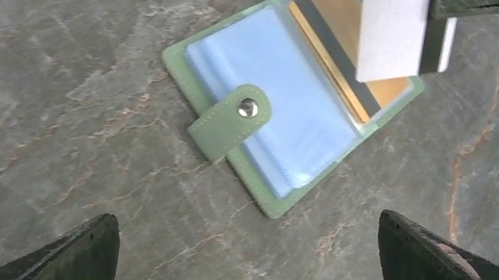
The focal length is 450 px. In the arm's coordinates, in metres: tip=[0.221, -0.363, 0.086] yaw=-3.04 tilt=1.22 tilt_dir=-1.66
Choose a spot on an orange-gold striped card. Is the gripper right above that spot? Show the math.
Orange-gold striped card: pixel (327, 9)
Going straight down, the gripper lands at: (174, 247)
Error right in the picture ≈ 0.090 m
Error up in the picture ≈ 0.154 m
Picture right, in the arm's axes = (cos(yaw), sin(yaw)) = (cos(-3.04), sin(-3.04)) = (-0.995, -0.101)
Picture up, in the arm's axes = (-sin(yaw), cos(yaw)) = (0.101, -0.995)
Move = error right * picture right + error up * picture up = 0.090 * (-0.995, -0.101) + 0.154 * (0.101, -0.995) = (-0.074, -0.162) m
Target = tip + move = (0.221, -0.363) + (-0.074, -0.162) = (0.147, -0.525) m
Length of the move = sqrt((-0.074)^2 + (-0.162)^2) = 0.178 m
Lined up (within 0.02 m)? 0.178 >= 0.02, so no
